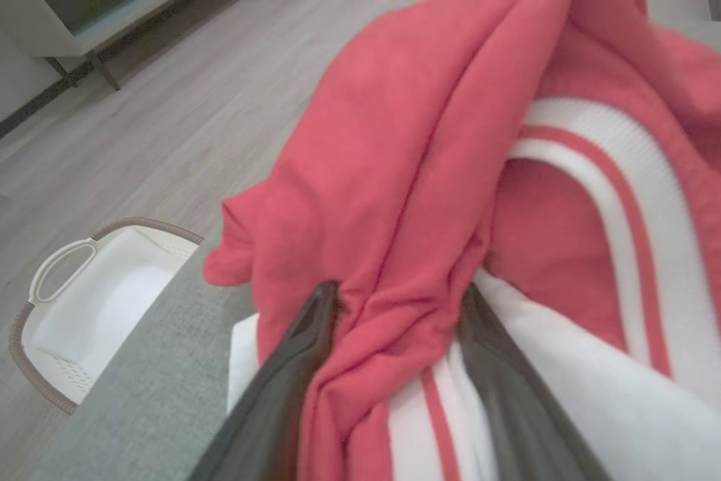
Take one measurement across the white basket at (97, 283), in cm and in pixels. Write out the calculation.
Actual size ≈ 24.8 cm
Edges: (27, 378), (147, 218)
Apparent size = √((147 − 27)² + (378 − 218)²) = 200 px
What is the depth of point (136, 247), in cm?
51.6
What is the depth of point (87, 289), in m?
0.488
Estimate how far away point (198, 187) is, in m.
0.765
